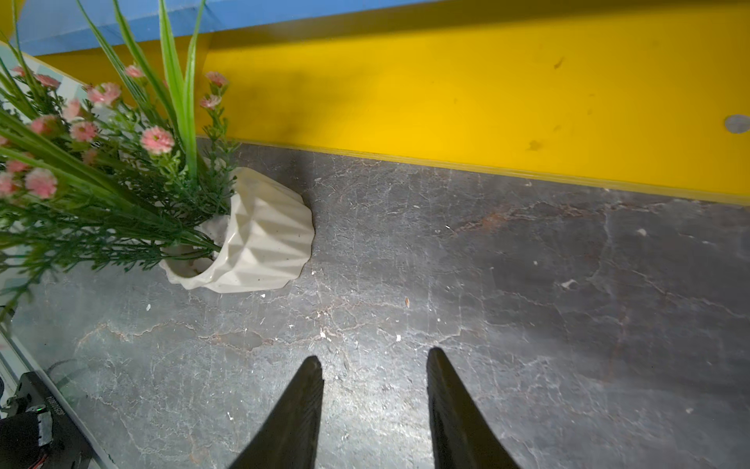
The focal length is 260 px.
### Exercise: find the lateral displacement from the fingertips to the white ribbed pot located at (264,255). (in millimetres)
left by 76 millimetres

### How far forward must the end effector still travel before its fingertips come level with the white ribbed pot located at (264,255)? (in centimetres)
about 9.6 centimetres

